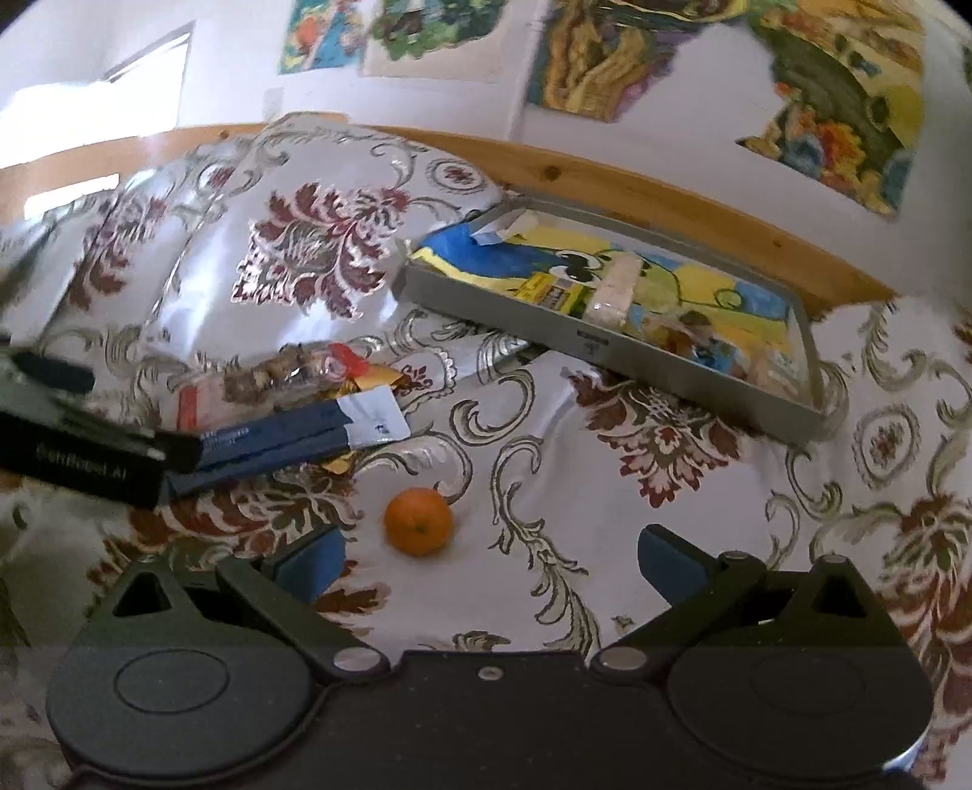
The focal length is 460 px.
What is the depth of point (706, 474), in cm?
26.1
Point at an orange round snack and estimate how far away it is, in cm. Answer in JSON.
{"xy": [417, 516], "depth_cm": 23.2}
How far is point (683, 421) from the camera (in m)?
0.29
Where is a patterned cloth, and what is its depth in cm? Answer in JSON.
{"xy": [248, 248], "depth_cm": 34.2}
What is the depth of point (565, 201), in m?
0.50
